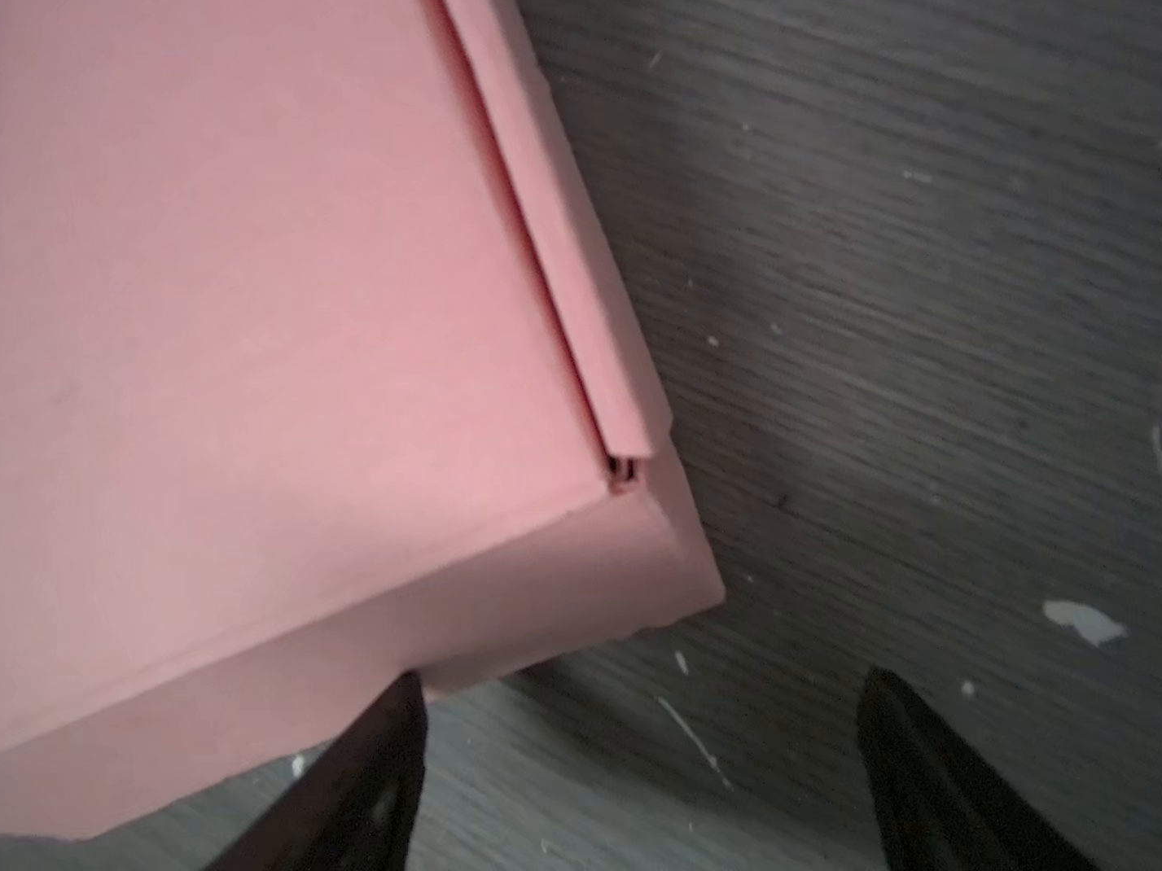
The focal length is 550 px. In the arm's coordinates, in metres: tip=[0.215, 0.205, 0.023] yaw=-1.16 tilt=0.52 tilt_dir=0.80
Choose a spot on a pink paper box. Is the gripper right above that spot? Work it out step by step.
Pink paper box: at (288, 458)
Spot straight below the gripper: (656, 661)
Offset right in the picture ≈ -0.042 m
Offset up in the picture ≈ 0.041 m
Picture right, in the arm's axes = (cos(yaw), sin(yaw)) = (cos(-1.16), sin(-1.16)) = (0.399, -0.917)
Picture up, in the arm's axes = (-sin(yaw), cos(yaw)) = (0.917, 0.399)
Move = offset right × picture right + offset up × picture up = -0.042 × (0.399, -0.917) + 0.041 × (0.917, 0.399) = (0.021, 0.055) m
Target = tip + move = (0.215, 0.205) + (0.021, 0.055) = (0.236, 0.260) m
Distance to move = √(0.021² + 0.055²) = 0.059 m
Lined up (within 0.02 m)? 0.059 ≥ 0.02, so no
